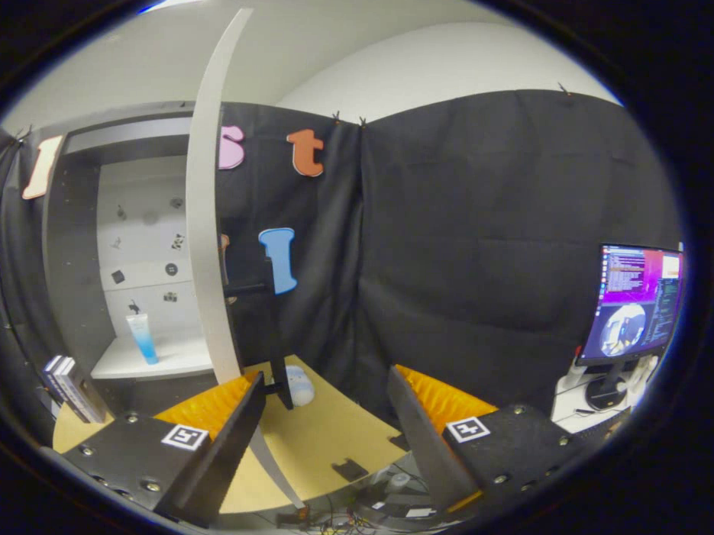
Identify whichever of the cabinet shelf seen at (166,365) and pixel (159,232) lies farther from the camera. The more distant is pixel (159,232).
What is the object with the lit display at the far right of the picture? A computer monitor.
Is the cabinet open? Yes, the cabinet is open and its inside can be seen.
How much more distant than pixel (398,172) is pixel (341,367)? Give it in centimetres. That's about 26.1 cm.
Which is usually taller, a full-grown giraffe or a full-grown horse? A full-grown giraffe is usually much taller than a horse.
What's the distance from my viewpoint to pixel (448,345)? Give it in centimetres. Approximately 92.7 cm.
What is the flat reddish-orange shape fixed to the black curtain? It is a letter t.
